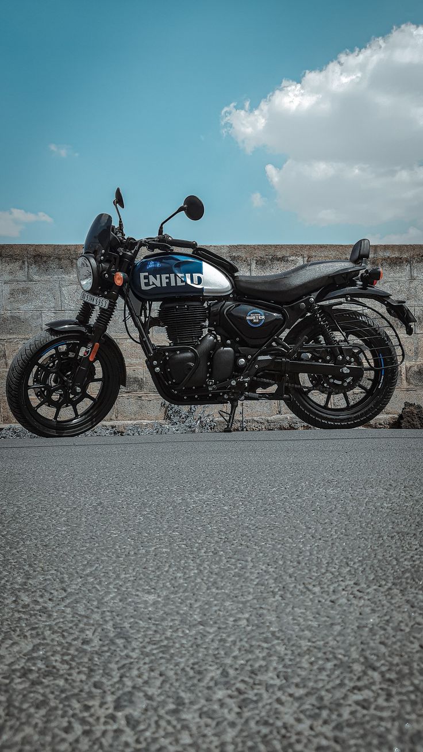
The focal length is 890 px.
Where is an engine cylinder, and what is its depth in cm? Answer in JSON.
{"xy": [183, 320], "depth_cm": 432.1}
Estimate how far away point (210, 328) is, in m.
4.370
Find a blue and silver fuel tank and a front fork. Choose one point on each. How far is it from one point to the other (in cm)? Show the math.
Blue and silver fuel tank: at (176, 278), depth ≈ 428.0 cm
Front fork: at (94, 337), depth ≈ 433.8 cm
Gap in the image plane ≈ 49.2 cm
Depth gap = 433.8 − 428.0 = 5.8 cm
Distance = √(gap in the image plane² + depth gap²) = √(49.2² + 5.8²) = 49.5 cm
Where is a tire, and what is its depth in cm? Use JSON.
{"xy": [373, 390], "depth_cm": 464.0}
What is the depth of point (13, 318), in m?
5.569
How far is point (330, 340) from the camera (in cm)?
449.6
